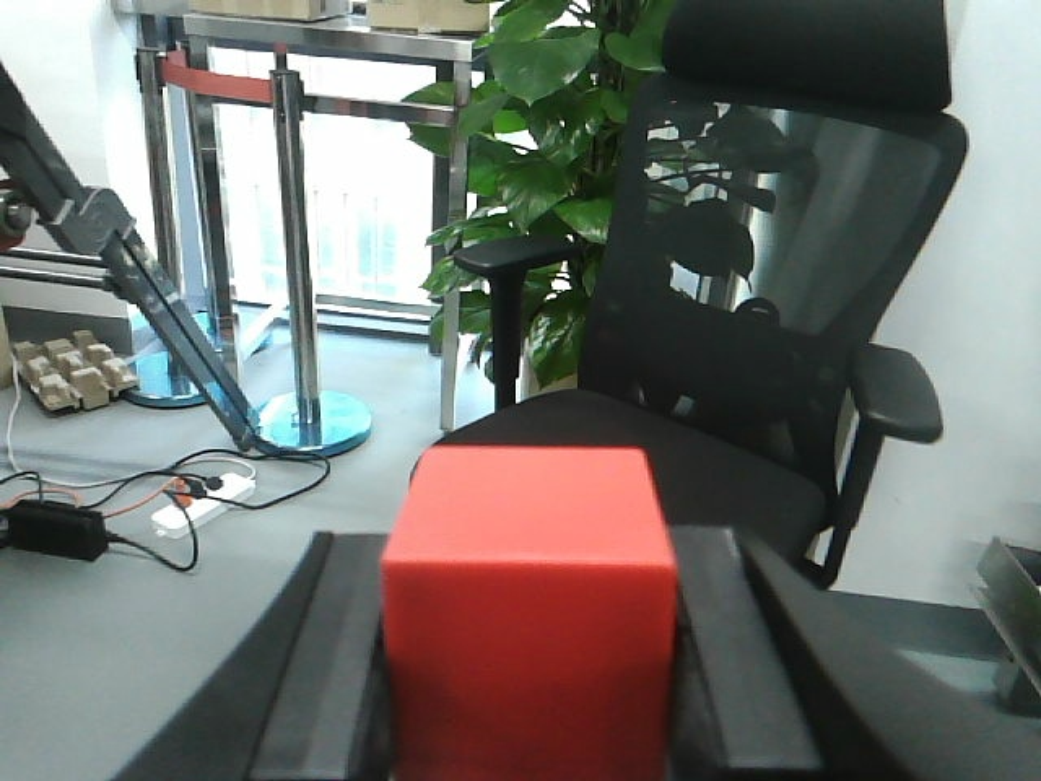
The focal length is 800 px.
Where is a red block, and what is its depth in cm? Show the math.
Position in the image: (529, 568)
Edges: (384, 613), (674, 613)
Span in the image = 674 - 384 = 290 px
Physical span ≈ 3.0 cm
Distance = focal length * physical span / span in the image = 800 * 3.0 / 290 = 8.3 cm
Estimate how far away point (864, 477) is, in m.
0.966
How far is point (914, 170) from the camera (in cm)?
106.1
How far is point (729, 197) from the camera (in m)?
1.209
